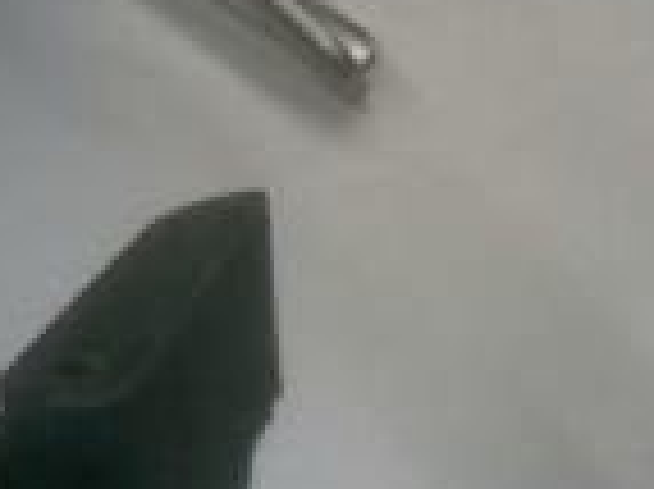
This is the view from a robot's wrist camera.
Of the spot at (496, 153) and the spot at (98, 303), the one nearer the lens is the spot at (98, 303).
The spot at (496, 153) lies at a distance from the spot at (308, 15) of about 2.1 inches.
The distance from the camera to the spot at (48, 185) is 8.6 inches.
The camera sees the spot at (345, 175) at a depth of 8.0 inches.
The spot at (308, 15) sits 8.7 inches from the camera.
